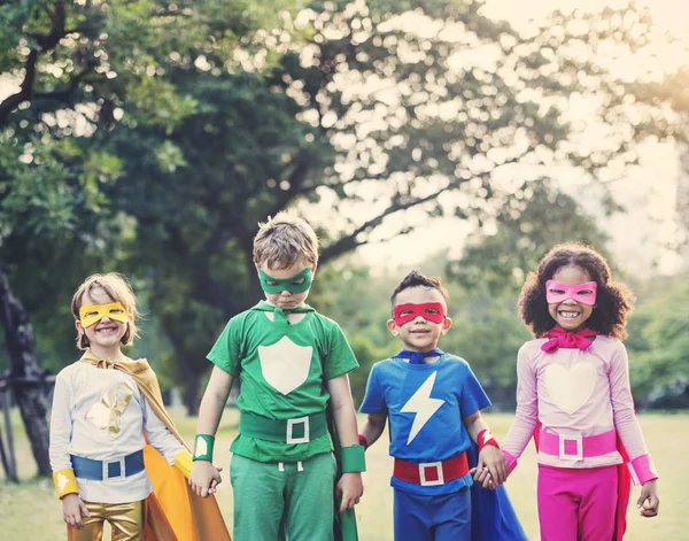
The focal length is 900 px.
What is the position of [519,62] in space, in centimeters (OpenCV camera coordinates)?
(319, -379, 1647)

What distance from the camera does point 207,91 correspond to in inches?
583

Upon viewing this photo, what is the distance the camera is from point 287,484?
12.5 feet

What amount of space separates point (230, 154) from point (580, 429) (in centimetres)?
1306

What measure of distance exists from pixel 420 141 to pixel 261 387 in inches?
522

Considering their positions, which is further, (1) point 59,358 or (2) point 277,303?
(1) point 59,358

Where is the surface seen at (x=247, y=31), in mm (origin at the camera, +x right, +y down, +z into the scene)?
(-1151, -2832, 10719)

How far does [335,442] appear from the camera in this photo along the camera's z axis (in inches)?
157

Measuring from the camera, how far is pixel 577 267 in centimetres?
414

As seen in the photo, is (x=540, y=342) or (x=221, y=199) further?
(x=221, y=199)

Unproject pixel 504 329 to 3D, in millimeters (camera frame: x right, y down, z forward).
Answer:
(6662, 2435, 37594)

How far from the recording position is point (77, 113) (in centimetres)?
1372

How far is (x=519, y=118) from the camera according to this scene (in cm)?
1623

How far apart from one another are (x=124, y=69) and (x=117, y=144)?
453 cm

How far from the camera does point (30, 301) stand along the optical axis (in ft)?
61.1

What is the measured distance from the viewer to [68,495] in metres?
4.05

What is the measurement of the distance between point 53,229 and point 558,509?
25.9 feet

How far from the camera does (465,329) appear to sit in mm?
37500

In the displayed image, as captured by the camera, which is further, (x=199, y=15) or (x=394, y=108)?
(x=394, y=108)

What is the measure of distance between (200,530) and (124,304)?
1.16 metres

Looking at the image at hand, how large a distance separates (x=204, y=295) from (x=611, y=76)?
10.2 m

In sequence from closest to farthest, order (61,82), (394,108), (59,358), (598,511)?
1. (598,511)
2. (61,82)
3. (394,108)
4. (59,358)

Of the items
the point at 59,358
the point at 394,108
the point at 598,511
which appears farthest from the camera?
the point at 59,358
